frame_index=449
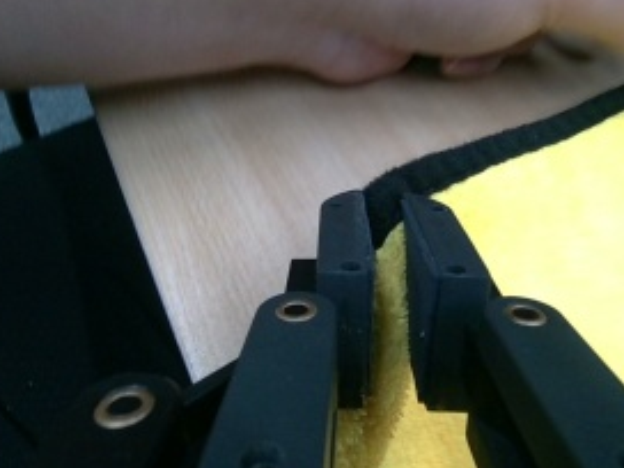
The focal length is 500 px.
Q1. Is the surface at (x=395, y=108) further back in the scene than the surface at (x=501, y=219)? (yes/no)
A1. yes

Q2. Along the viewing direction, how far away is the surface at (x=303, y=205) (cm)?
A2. approximately 15.4 cm

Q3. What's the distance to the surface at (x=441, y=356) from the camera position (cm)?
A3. approximately 7.7 cm

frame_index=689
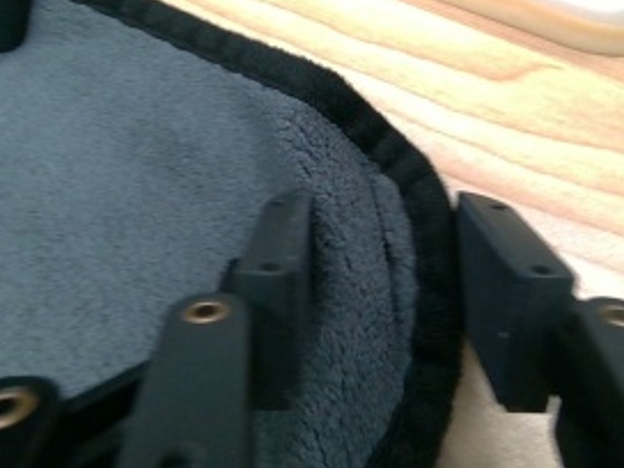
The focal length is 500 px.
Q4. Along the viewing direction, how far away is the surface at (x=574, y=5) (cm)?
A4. approximately 12.5 cm

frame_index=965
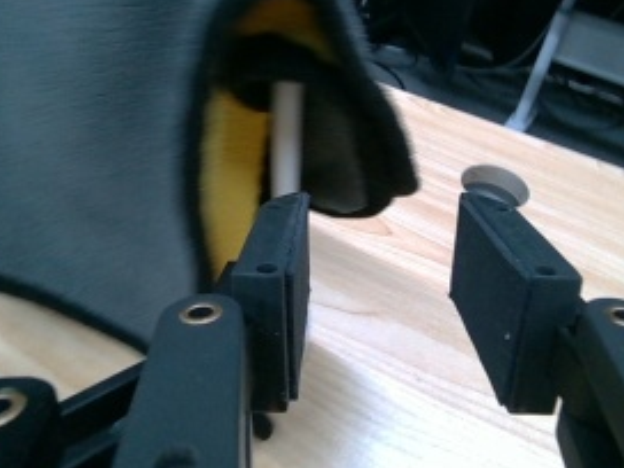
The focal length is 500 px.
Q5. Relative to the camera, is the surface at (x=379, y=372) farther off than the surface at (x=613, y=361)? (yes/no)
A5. yes

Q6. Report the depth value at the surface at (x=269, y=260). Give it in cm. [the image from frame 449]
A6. approximately 14.1 cm

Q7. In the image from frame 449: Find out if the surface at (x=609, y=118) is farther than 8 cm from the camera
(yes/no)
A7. yes

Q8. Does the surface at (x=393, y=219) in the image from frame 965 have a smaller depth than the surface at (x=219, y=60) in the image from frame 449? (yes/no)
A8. no

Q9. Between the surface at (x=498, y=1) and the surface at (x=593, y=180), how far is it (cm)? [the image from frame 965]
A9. approximately 167.5 cm

